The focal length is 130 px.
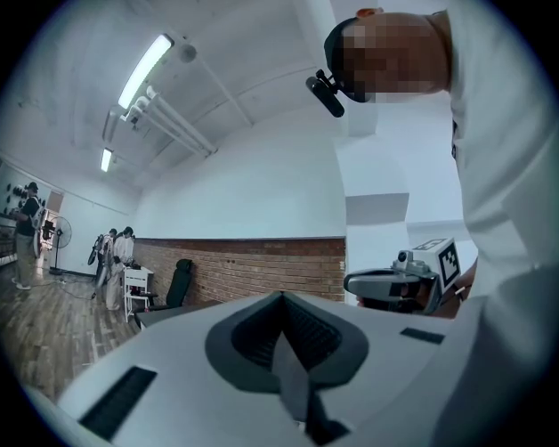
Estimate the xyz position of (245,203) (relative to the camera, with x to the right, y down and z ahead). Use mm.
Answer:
(-339, -199, 1299)

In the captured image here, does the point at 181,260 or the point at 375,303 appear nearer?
the point at 375,303

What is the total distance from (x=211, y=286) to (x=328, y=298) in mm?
1243

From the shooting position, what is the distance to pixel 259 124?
163.7 centimetres

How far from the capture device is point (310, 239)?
1110mm

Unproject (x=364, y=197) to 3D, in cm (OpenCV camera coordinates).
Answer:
(50.4, -15.7, 71.4)

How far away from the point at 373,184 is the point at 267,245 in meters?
0.974

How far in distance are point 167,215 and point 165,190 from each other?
815 millimetres

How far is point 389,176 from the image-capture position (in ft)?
2.214

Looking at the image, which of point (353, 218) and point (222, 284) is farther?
point (222, 284)

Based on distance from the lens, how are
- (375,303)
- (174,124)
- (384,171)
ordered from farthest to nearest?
1. (174,124)
2. (384,171)
3. (375,303)

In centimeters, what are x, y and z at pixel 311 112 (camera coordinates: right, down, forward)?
(39.7, -136.2, 135.4)

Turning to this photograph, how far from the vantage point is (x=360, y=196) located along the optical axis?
71.9 cm

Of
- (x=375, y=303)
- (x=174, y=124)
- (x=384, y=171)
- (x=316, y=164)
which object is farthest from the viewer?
(x=174, y=124)

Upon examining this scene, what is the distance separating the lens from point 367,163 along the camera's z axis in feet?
2.462

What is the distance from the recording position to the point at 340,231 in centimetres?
91.2

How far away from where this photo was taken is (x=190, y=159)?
2.154 m

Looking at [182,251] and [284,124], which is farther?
[182,251]

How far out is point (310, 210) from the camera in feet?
3.398

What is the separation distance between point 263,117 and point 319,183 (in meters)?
1.410

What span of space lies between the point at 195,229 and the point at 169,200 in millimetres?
1212

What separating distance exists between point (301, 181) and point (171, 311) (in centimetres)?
153.1

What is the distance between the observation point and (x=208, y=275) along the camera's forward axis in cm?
141.7
